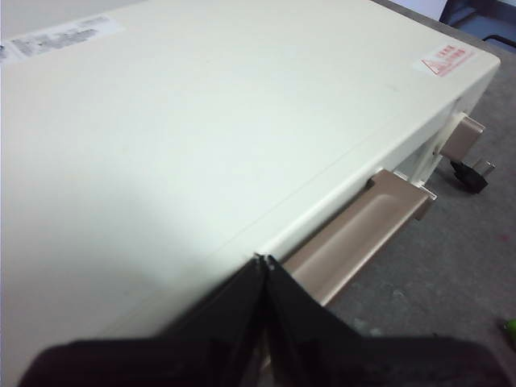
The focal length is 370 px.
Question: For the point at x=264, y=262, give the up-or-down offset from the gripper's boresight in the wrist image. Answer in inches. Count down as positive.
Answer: -0.3

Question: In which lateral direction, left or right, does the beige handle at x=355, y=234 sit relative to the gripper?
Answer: right

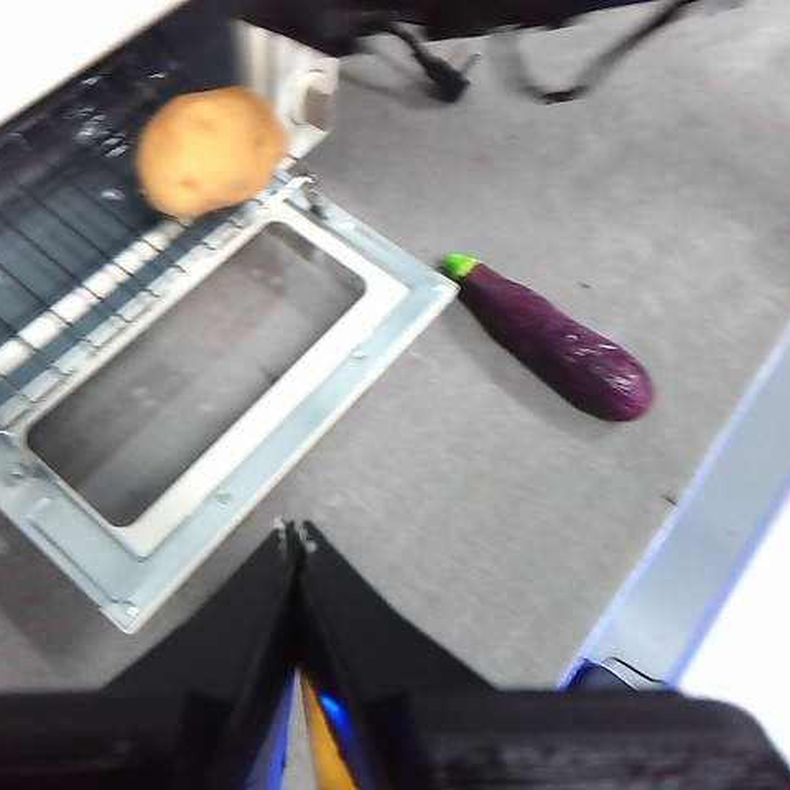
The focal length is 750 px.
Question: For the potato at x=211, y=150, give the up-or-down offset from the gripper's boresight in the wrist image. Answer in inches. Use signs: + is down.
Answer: -2.1

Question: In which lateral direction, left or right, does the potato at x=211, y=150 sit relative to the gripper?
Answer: left

